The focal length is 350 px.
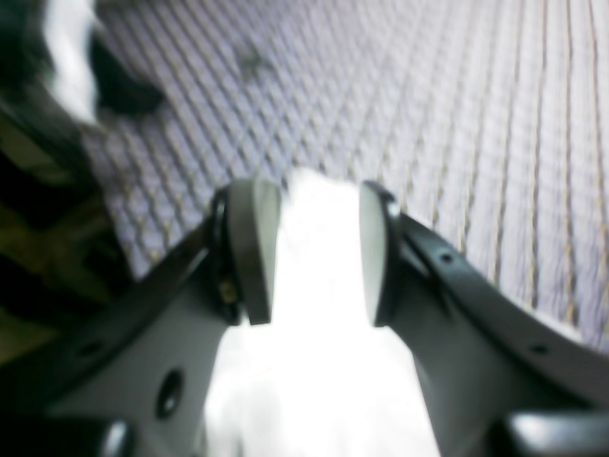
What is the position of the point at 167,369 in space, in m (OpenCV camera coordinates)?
(-0.027, 0.028, 0.069)

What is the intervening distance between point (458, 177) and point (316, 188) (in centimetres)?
13.2

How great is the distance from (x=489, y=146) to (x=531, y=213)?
0.257 feet

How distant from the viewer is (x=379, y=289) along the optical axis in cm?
9.1

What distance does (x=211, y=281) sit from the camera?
3.46 inches

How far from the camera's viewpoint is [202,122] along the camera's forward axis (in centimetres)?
38.1

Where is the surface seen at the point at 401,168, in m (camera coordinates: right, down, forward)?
(0.094, -0.058, 0.333)

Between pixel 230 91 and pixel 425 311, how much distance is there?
1.264 feet

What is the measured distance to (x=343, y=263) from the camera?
0.29 m

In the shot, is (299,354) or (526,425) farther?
(299,354)

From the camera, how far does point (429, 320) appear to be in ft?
0.25

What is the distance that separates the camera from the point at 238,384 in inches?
10.07

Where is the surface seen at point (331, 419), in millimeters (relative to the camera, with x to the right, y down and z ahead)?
(19, 133, 241)

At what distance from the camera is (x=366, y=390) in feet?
0.81

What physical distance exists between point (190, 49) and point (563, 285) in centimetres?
46.7

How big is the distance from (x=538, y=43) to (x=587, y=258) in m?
0.27

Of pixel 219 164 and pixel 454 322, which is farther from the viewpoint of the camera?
pixel 219 164

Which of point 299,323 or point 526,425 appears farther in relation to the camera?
point 299,323

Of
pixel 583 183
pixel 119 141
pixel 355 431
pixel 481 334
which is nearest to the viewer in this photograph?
pixel 481 334

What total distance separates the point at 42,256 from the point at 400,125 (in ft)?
4.33

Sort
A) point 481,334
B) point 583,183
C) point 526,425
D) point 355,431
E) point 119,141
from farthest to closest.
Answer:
1. point 119,141
2. point 583,183
3. point 355,431
4. point 481,334
5. point 526,425

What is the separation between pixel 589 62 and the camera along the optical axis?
0.37 m

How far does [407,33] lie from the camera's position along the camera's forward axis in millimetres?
420
